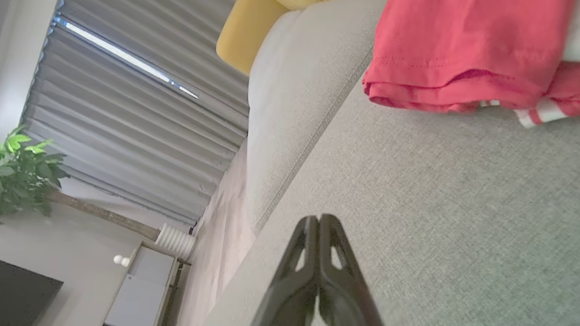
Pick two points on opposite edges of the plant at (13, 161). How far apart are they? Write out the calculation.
Real size ~ 66.4 cm
Endpoints: (9, 133), (22, 210)
Size in pixels = sqrt((22 - 9)**2 + (210 - 133)**2) = 78 px
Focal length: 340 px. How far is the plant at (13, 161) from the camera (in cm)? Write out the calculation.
Distance = focal length * real size / size in pixels = 340 * 66.4 / 78 = 289.4 cm
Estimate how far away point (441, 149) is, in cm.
21.0
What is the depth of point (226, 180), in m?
3.58
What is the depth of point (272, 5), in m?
2.44
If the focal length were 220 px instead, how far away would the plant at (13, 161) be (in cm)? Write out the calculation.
Distance = focal length * real size / size in pixels = 220 * 66.4 / 78 = 187.3 cm
